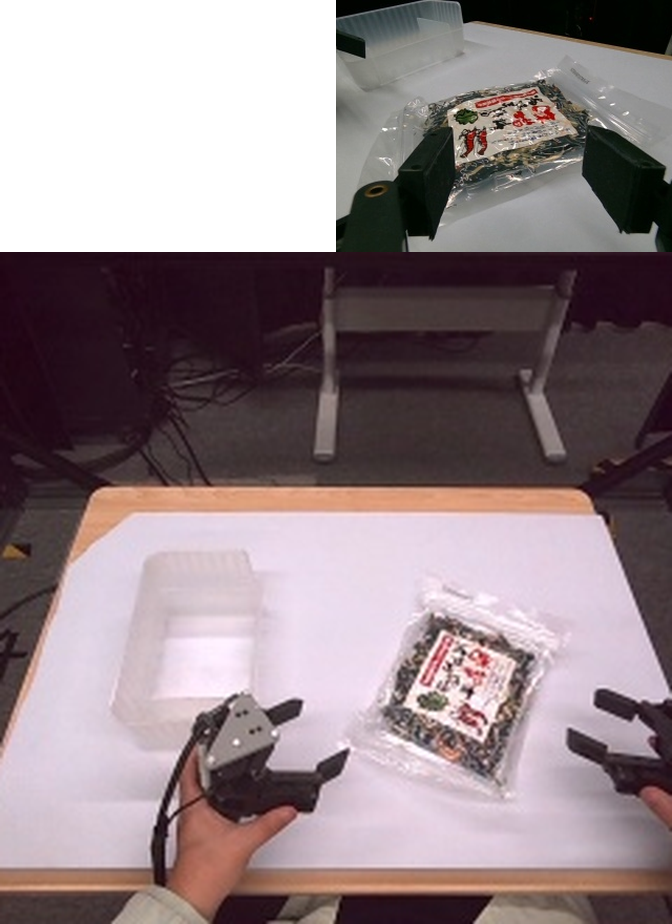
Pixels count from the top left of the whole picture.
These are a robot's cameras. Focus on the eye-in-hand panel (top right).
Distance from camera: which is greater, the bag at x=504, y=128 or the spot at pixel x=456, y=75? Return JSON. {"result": "spot at pixel x=456, y=75"}
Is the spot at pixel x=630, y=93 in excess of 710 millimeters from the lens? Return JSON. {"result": false}
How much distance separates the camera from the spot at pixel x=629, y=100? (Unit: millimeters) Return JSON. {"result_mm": 287}
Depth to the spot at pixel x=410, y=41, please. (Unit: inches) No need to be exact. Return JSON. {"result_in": 20}
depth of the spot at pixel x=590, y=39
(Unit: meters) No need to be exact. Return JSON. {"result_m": 2.02}
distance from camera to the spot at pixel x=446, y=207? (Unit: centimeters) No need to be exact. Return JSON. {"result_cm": 18}
